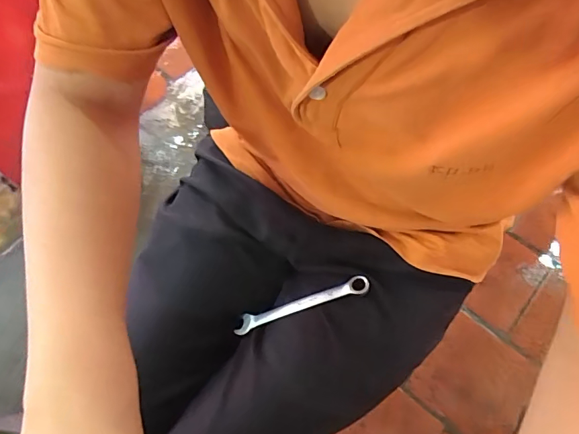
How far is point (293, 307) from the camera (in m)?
0.448
